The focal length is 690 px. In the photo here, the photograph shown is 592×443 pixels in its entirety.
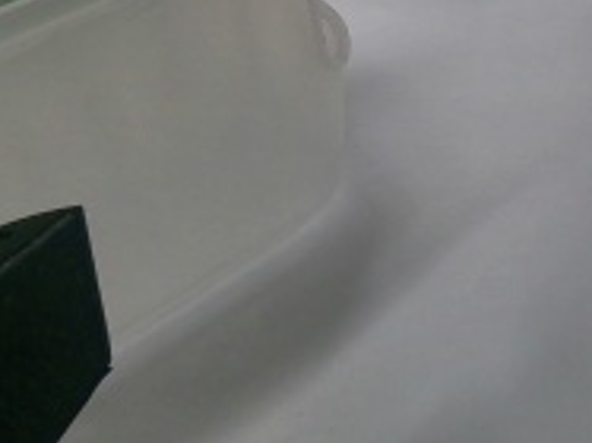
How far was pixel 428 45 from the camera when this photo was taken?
0.245 meters

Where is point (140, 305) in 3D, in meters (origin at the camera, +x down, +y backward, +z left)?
(0.021, -0.179, 0.038)

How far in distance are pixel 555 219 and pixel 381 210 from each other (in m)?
0.050

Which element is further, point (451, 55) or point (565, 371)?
point (451, 55)

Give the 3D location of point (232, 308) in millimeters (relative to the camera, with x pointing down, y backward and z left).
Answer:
(23, -188, 16)

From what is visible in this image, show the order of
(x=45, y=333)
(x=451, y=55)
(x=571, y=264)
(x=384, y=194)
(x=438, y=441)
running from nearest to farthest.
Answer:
(x=45, y=333) < (x=438, y=441) < (x=571, y=264) < (x=384, y=194) < (x=451, y=55)

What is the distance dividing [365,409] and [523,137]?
0.333ft

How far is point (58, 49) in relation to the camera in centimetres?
12.2

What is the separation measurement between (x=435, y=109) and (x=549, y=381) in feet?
0.332

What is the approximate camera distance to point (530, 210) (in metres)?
0.191

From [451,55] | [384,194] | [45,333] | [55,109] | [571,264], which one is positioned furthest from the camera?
[451,55]

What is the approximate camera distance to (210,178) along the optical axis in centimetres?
16.5

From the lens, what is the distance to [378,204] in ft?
0.664

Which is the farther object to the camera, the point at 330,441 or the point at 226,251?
the point at 226,251

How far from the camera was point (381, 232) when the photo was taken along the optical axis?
195mm

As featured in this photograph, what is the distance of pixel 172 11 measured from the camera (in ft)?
0.427

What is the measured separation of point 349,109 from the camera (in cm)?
23.0

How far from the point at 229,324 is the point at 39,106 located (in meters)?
0.079

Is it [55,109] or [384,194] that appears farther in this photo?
[384,194]

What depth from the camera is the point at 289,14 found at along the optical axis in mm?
146

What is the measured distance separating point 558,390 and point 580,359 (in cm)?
1.0

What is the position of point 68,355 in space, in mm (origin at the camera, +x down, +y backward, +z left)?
(15, -78, 24)

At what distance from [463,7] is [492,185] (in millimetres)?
89
